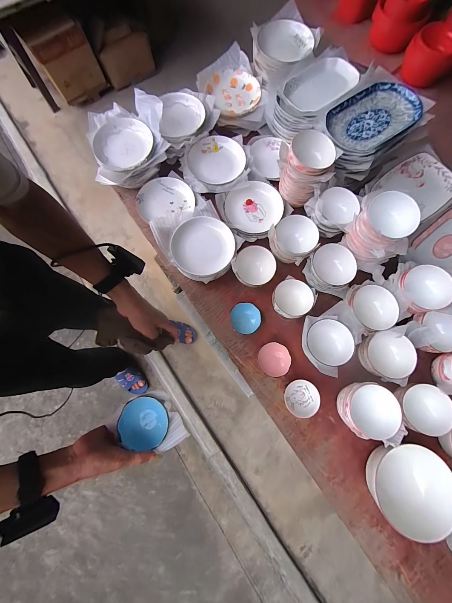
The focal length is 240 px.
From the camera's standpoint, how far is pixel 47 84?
148.5 cm

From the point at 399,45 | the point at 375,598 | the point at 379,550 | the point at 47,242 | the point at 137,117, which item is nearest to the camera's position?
the point at 47,242

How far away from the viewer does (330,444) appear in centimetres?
66.1

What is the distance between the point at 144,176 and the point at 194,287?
0.42 metres

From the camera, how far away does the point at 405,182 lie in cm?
81.3

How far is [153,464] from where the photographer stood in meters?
1.03

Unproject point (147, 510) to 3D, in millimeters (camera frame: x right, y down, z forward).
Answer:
(-336, 893, 1016)

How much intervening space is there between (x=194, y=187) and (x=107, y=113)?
380mm

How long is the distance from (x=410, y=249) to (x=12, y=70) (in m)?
2.54

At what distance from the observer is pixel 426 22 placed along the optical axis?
1.54m

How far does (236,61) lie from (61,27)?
1114 millimetres

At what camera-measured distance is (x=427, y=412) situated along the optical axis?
1.995 ft

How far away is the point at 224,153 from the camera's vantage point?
86.7cm

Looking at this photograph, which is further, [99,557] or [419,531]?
[99,557]

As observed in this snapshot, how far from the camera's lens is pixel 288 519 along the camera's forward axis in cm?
101.2

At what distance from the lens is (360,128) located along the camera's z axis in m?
0.75

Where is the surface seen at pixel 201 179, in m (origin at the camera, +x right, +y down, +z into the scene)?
(-0.086, -0.428, 0.830)

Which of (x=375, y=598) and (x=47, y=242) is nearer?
(x=47, y=242)

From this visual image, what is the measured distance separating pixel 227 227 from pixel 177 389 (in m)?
0.81

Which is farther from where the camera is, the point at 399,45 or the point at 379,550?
the point at 399,45

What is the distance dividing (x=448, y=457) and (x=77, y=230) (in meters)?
1.02

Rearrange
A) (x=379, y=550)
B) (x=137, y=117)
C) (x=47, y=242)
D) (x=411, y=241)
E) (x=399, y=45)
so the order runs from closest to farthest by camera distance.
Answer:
(x=47, y=242) < (x=379, y=550) < (x=411, y=241) < (x=137, y=117) < (x=399, y=45)

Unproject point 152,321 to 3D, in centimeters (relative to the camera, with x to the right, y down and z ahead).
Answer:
(-15.7, 4.3, 50.9)
